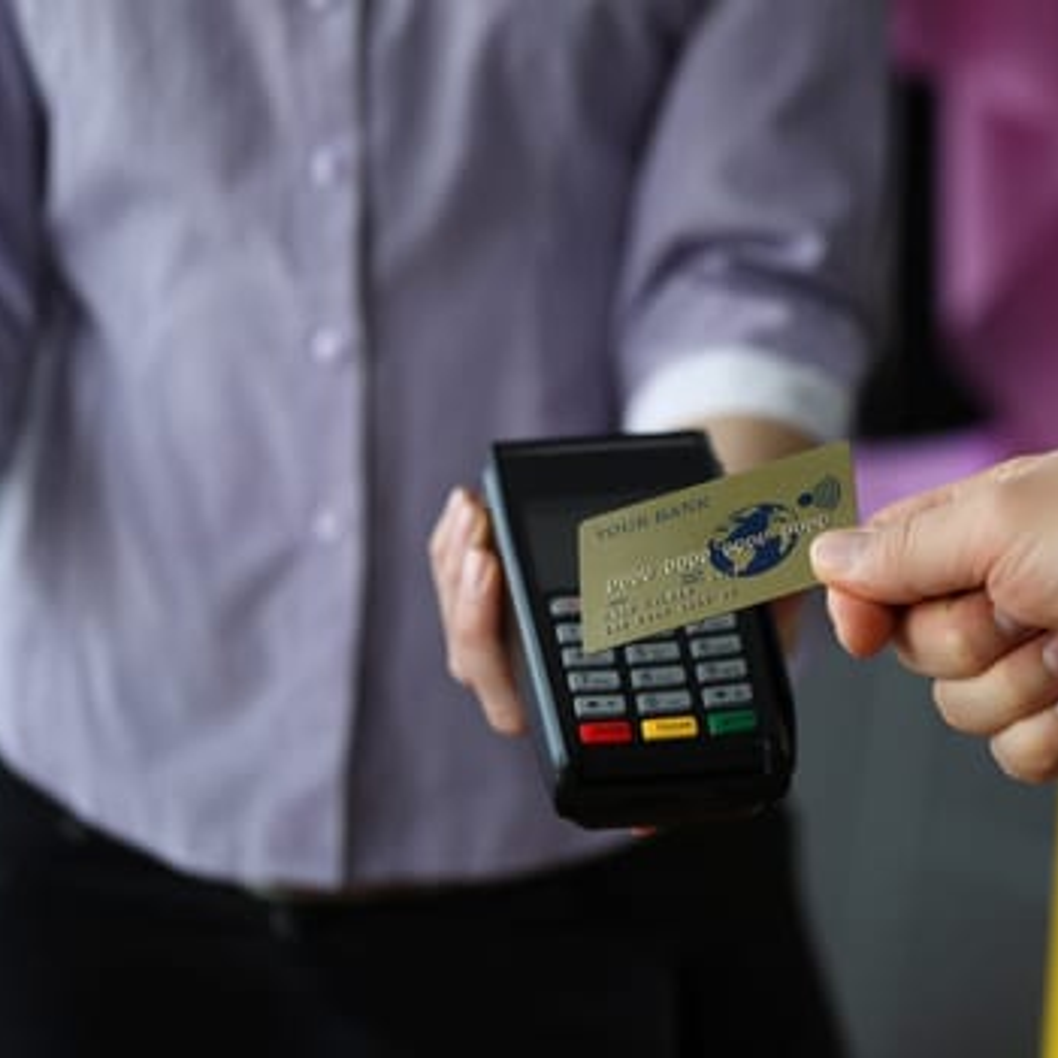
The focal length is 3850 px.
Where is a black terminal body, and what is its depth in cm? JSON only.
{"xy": [651, 684], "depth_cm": 129.1}
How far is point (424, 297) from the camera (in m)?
1.60
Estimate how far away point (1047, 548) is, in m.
1.23
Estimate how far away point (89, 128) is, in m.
1.59
